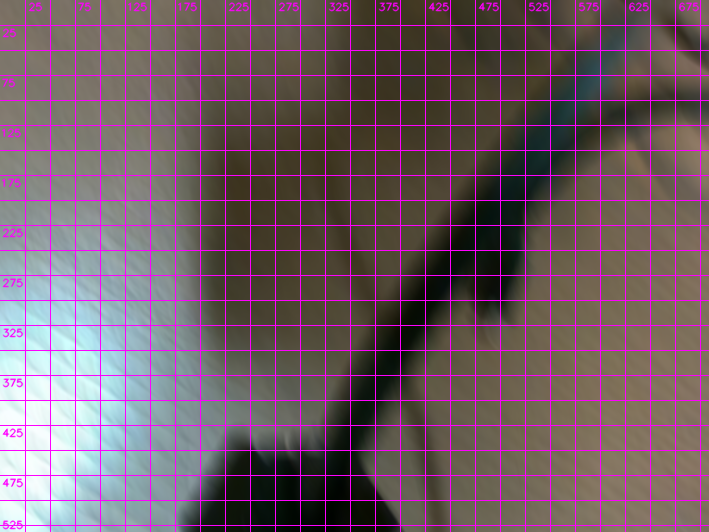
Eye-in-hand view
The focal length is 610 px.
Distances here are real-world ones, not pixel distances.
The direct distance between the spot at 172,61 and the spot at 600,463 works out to 0.174 meters.
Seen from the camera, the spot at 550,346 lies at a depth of 0.190 meters.
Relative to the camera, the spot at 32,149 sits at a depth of 0.148 meters.
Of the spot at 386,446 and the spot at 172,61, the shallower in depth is the spot at 172,61.
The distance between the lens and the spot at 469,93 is 0.174 meters.
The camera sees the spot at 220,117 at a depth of 0.159 meters.
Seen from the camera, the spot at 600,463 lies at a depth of 0.198 meters.
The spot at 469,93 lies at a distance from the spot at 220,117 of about 0.069 meters.
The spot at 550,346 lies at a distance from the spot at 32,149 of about 0.156 meters.
